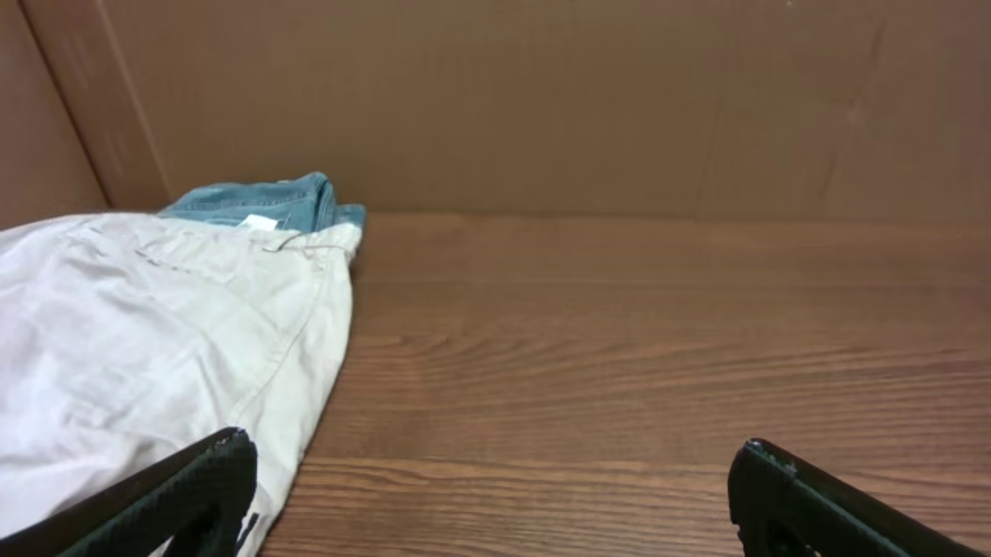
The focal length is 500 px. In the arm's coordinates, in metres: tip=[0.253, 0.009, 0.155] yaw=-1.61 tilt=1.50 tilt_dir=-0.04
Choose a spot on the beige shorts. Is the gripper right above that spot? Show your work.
Beige shorts: at (141, 356)
Where the gripper would land: below the picture
Offset right in the picture ≈ -0.236 m
Offset up in the picture ≈ 0.195 m
Picture right, in the arm's axes = (cos(yaw), sin(yaw)) = (cos(-1.61), sin(-1.61)) = (-0.039, -0.999)
Picture up, in the arm's axes = (-sin(yaw), cos(yaw)) = (0.999, -0.039)
Move = offset right * picture right + offset up * picture up = -0.236 * (-0.039, -0.999) + 0.195 * (0.999, -0.039) = (0.204, 0.228) m
Goal = tip + move = (0.253, 0.009) + (0.204, 0.228) = (0.457, 0.237) m
Distance to move = sqrt(0.204^2 + 0.228^2) = 0.306 m
Lined up (within 0.02 m)? 0.306 >= 0.02, so no
